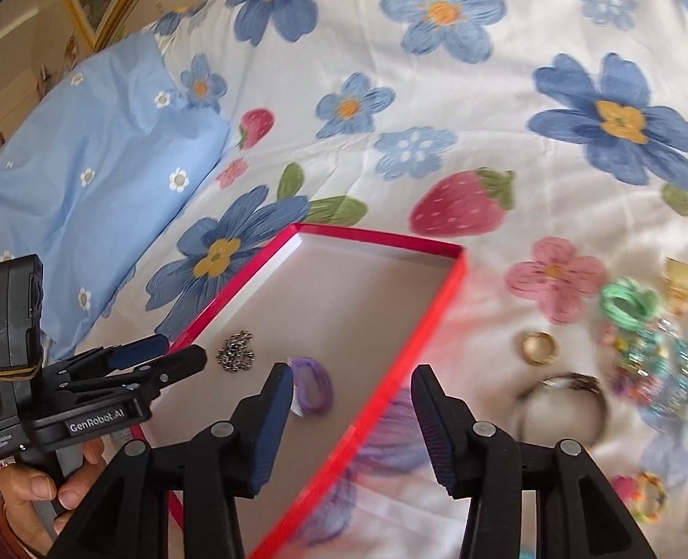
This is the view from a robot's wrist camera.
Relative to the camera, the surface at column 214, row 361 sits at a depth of 27.9 cm.
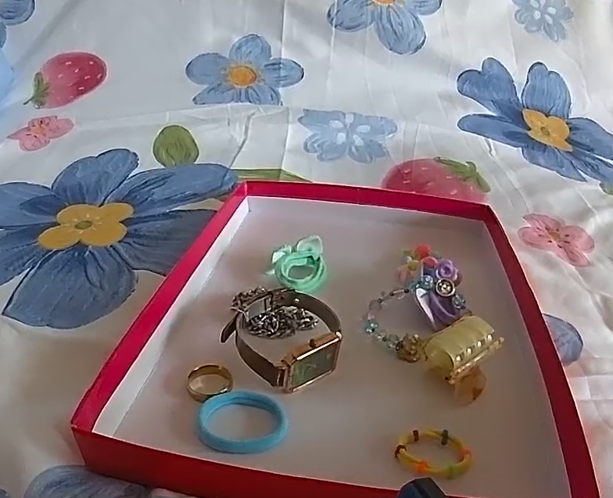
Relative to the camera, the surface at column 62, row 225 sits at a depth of 37.1 cm.
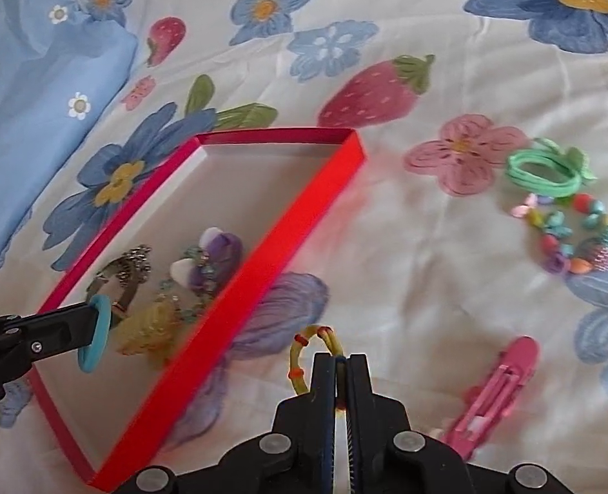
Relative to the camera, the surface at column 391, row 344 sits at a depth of 18.1 cm.
